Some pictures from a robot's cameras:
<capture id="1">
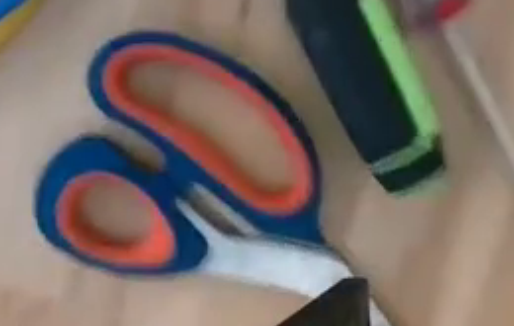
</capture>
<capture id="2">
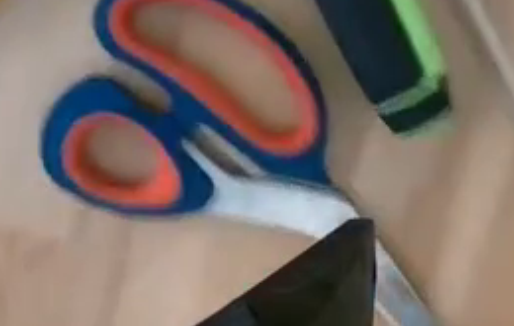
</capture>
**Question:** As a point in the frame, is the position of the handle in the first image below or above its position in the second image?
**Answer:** below

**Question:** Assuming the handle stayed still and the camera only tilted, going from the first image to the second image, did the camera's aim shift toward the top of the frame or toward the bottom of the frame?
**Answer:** toward the bottom of the frame

